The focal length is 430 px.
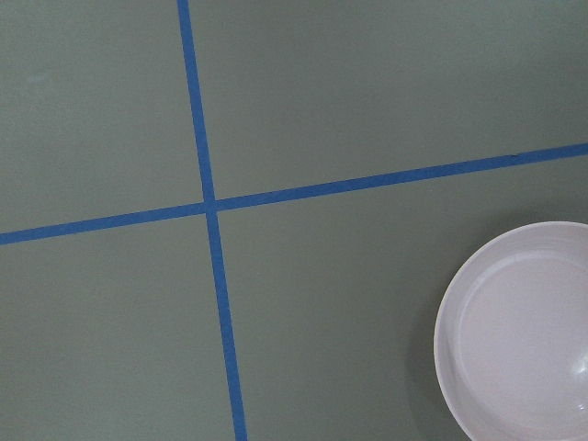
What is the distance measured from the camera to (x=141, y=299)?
1.242ft

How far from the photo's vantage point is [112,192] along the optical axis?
38.6cm

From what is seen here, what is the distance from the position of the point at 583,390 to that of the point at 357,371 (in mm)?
186

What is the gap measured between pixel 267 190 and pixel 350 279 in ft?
0.352

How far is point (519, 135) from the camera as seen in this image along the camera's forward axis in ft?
1.231

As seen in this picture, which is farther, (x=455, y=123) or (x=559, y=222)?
(x=455, y=123)

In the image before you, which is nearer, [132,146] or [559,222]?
[559,222]

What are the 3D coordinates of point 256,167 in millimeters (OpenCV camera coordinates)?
(-33, -49, 382)

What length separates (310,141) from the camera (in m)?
0.382

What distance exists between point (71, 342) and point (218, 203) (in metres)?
0.179

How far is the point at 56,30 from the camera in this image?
39.9cm

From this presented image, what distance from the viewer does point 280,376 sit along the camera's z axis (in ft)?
1.211

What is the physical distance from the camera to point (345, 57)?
38.6 cm

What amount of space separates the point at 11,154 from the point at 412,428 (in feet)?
1.425

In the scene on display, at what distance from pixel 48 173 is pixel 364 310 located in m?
0.311

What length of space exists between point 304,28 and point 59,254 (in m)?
0.302

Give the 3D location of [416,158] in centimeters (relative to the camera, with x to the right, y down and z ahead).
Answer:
(10.8, -5.7, 37.8)

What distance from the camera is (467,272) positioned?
0.348 metres

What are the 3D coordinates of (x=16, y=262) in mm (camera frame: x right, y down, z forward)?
(-252, 36, 385)

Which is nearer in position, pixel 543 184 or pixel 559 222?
pixel 559 222

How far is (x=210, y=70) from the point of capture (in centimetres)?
39.0
